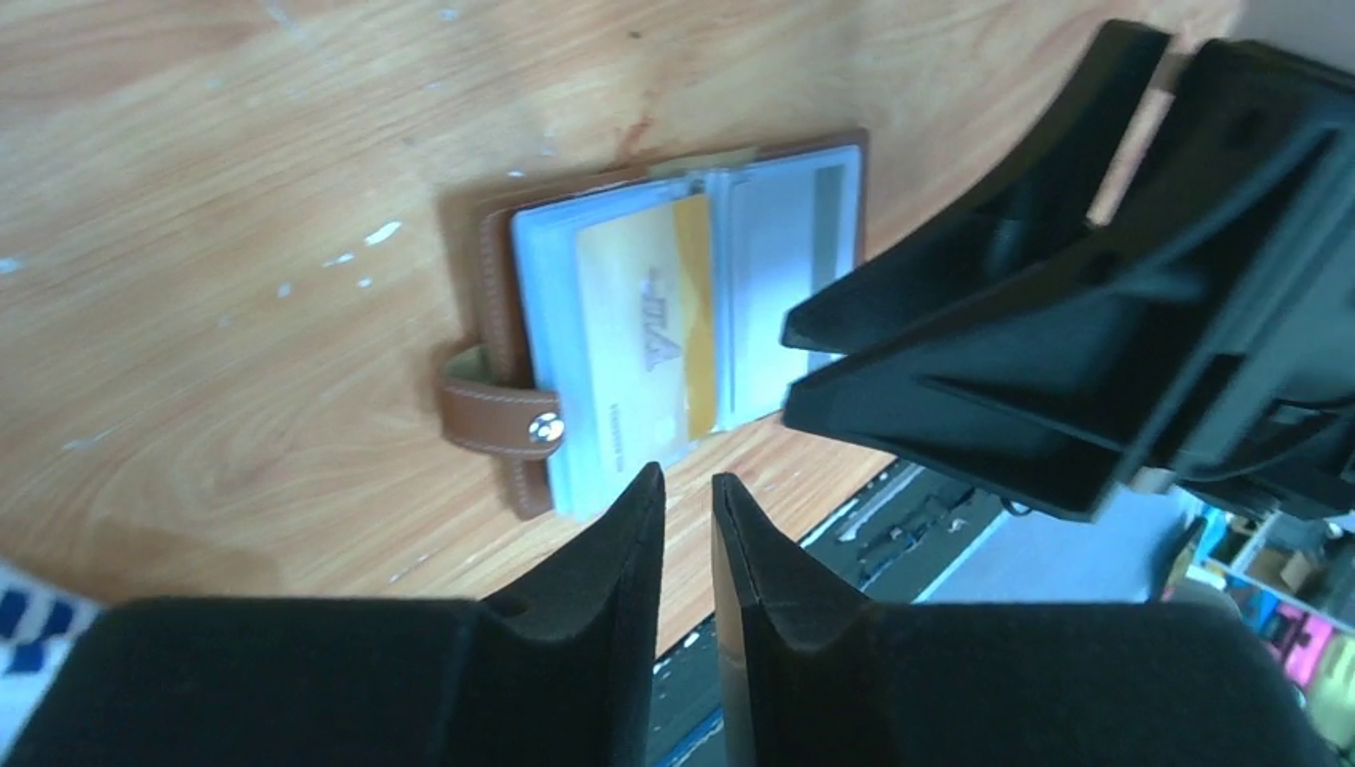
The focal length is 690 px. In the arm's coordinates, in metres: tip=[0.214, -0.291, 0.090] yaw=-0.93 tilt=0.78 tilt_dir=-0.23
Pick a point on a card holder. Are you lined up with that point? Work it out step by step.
Card holder: at (505, 422)
Spot straight below the gripper: (549, 378)
Error right in the picture ≈ -0.016 m
Error up in the picture ≈ -0.009 m
Picture right, in the arm's axes = (cos(yaw), sin(yaw)) = (cos(-0.93), sin(-0.93)) = (0.598, -0.802)
Picture up, in the arm's axes = (-sin(yaw), cos(yaw)) = (0.802, 0.598)
Move = error right × picture right + error up × picture up = -0.016 × (0.598, -0.802) + (-0.009) × (0.802, 0.598) = (-0.017, 0.007) m
Target = tip + move = (0.214, -0.291) + (-0.017, 0.007) = (0.197, -0.284) m
Distance to move = √((-0.017)² + 0.007²) = 0.018 m
Lined up (within 0.02 m)? 0.018 < 0.02, so yes
